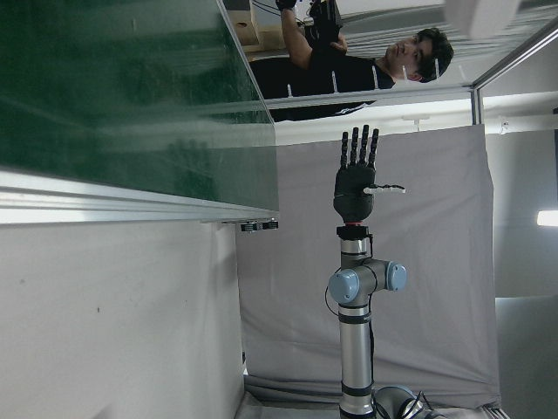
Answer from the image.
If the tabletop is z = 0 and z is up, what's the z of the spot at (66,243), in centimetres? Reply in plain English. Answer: It's 0.0 centimetres up.
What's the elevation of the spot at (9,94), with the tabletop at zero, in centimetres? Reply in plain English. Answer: Its height is 20.5 centimetres.
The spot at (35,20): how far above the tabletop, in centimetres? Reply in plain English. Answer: Its height is 20.6 centimetres.
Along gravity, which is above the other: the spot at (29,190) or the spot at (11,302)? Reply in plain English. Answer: The spot at (29,190) is higher.
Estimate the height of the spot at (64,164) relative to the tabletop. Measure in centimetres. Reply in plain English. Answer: Its height is 20.4 centimetres.
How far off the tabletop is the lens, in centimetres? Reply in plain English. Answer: The camera is at 31.0 centimetres.
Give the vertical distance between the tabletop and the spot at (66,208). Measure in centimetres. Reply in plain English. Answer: It's 20.2 centimetres up.
